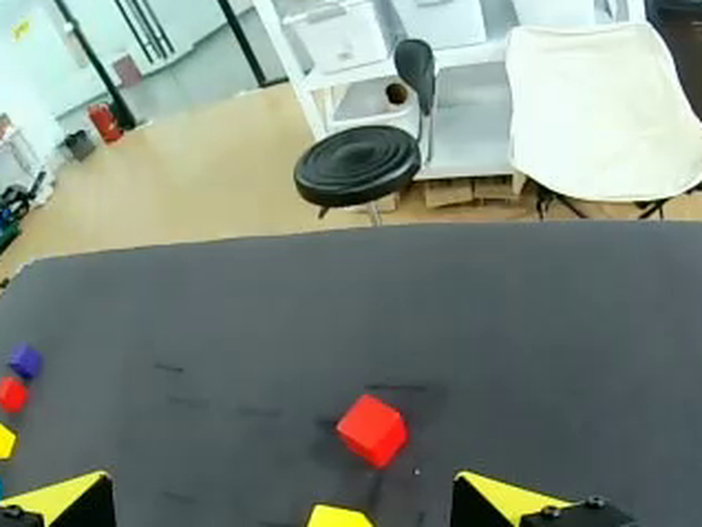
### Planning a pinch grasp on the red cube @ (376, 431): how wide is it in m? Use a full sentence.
The real width of the red cube @ (376, 431) is roughly 0.041 meters.

